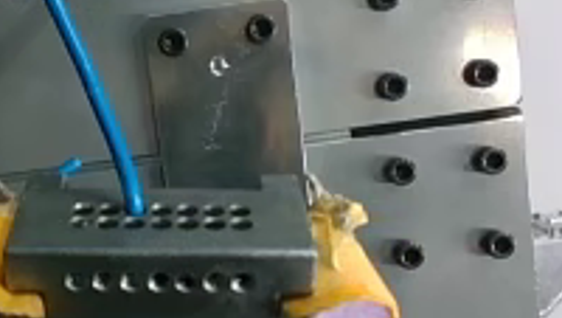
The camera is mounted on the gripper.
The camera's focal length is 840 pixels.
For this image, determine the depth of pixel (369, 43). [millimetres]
317 mm

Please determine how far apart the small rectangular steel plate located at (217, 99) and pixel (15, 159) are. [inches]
3.2 in

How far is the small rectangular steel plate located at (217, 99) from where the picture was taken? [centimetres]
31.5 cm

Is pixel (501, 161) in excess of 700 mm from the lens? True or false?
False

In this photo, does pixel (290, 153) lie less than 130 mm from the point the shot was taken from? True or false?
False

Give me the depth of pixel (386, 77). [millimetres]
315 mm

